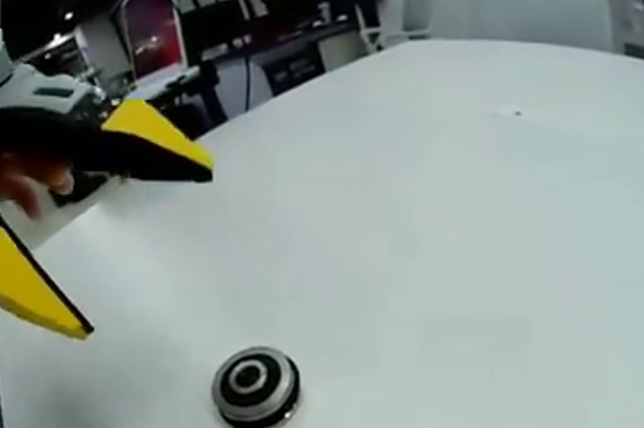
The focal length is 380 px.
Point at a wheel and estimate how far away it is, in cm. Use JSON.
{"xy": [255, 386], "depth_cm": 16.9}
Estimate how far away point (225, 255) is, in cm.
30.7
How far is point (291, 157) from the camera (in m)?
0.432
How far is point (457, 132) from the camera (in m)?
0.365
